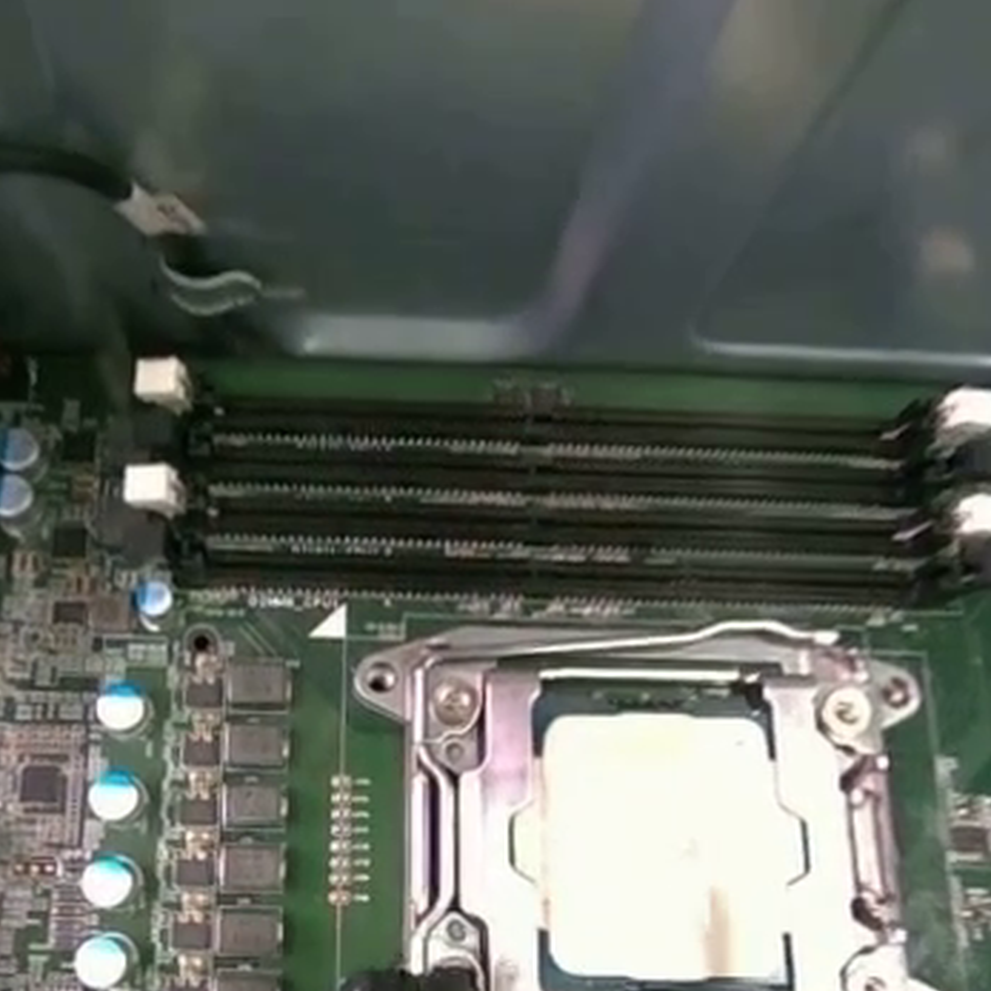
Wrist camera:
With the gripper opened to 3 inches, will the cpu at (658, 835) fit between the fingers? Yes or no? yes
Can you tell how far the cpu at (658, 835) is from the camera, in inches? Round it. 8
